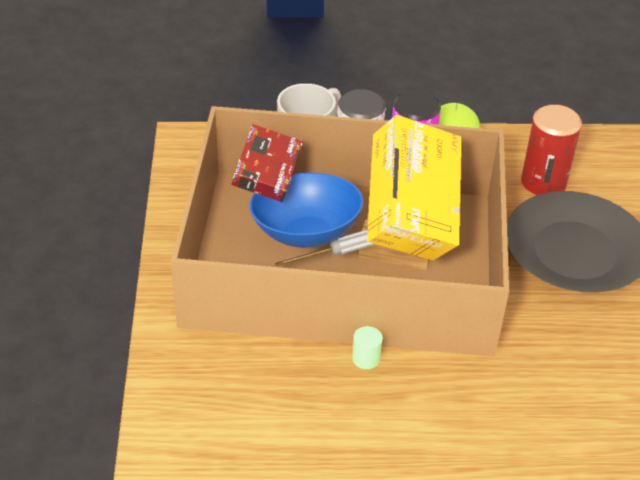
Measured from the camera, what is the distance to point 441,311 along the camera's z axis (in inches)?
53.11

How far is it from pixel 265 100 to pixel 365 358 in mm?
1760

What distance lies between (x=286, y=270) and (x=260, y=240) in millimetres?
208

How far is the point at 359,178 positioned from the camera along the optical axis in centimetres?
160.4

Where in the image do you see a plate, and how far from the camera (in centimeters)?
(576, 241), 154.2 centimeters

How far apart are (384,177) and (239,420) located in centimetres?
34.2

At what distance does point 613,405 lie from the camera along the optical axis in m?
1.35

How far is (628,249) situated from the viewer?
1.52 metres

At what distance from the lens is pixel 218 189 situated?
1.60 m

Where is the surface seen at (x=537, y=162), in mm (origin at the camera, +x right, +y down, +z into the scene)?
(304, -108, 1569)

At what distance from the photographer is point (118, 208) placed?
2.72 m

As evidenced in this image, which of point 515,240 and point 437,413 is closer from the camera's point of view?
point 437,413

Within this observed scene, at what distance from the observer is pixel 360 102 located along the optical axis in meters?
1.56

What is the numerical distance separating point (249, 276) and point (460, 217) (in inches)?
14.67

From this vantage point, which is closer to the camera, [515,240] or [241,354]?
[241,354]

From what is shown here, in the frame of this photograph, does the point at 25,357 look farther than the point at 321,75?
No

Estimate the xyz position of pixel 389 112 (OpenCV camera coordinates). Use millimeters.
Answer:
(186, -342, 3012)

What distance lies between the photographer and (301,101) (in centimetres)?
165.7
